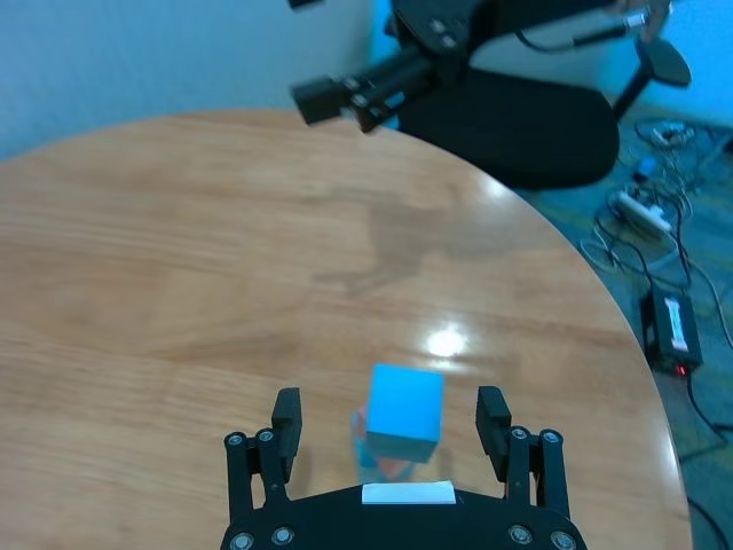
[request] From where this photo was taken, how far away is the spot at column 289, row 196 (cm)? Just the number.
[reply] 39.5
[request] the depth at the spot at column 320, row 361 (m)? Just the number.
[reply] 0.294
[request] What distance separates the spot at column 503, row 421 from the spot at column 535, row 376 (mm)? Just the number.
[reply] 152
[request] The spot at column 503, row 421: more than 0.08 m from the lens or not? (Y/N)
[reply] Y
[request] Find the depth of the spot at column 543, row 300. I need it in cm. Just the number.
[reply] 33.6
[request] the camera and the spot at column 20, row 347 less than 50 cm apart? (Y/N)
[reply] Y
